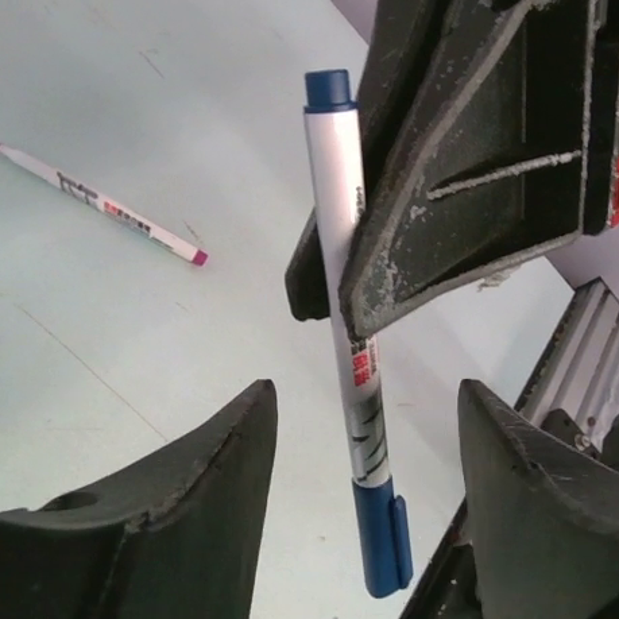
Left or right of the claw is the white pen at pixel <60, 181>? Tell me briefly. Answer: It's left for the white pen at pixel <60, 181>.
Is the small blue pen cap at pixel <327, 84> less than 34 millimetres from the gripper's fingertips? (yes/no) Answer: no
Determine the axial distance between the fingertips and the white pen at pixel <60, 181>. Tell me briefly. Answer: Approx. 201 millimetres.
